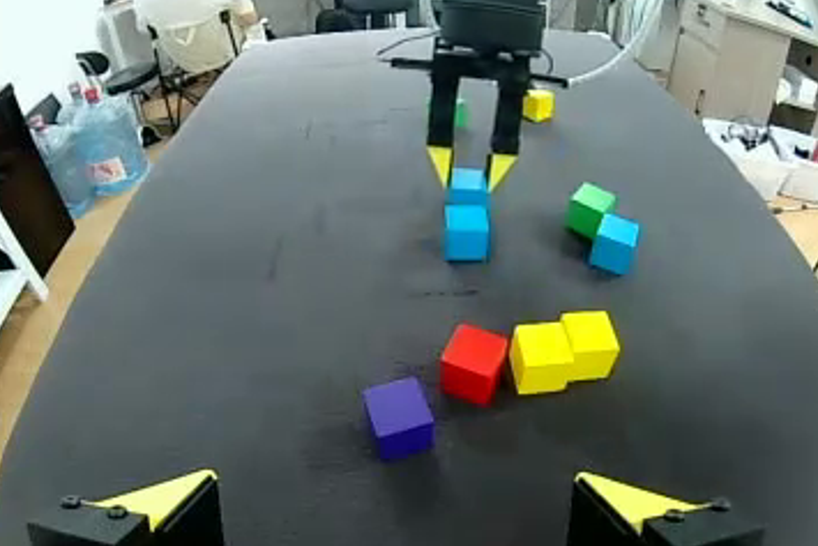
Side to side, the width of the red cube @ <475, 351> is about 0.033 metres.
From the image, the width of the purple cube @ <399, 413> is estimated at 0.031 metres.
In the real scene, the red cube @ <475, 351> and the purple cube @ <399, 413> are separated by 0.058 metres, point to point.
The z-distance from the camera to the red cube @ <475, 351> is 0.270 metres.
